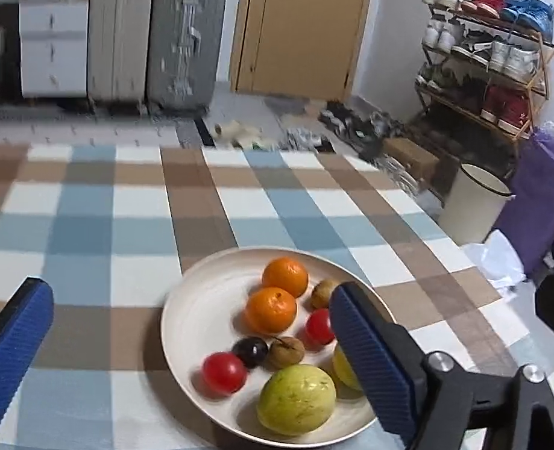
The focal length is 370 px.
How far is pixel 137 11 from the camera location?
139.4 cm

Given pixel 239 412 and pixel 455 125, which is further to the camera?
pixel 455 125

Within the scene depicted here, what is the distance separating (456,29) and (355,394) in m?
1.70

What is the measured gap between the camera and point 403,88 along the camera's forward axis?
216.5 cm

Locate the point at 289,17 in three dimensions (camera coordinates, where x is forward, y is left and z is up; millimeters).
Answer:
(2123, -133, 1311)

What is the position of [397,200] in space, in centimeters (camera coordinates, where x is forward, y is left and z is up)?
(56.4, -19.2, 3.3)

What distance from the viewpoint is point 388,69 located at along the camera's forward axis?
7.431 feet

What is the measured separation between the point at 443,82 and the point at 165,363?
1744 mm

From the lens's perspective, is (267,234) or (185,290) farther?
(267,234)

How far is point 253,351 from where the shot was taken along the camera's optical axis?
25.4cm

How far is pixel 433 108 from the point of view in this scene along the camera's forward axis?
1.76 meters

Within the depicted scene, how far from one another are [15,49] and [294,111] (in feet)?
5.44

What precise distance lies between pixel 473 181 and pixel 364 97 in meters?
1.56

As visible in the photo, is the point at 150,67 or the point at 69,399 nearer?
the point at 69,399

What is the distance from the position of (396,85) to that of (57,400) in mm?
2446

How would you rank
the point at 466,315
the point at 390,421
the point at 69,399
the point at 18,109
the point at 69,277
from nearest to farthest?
1. the point at 390,421
2. the point at 69,399
3. the point at 69,277
4. the point at 466,315
5. the point at 18,109

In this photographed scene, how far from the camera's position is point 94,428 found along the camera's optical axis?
0.630 feet

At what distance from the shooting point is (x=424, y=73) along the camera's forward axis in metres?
1.62

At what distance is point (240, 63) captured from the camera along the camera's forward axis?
87.01 inches

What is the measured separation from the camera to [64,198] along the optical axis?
369 millimetres

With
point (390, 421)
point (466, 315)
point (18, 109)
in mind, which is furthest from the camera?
point (18, 109)

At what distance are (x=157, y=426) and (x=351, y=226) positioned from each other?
0.34 meters

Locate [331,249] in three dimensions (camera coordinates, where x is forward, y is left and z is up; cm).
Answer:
(42.1, -6.2, -2.8)
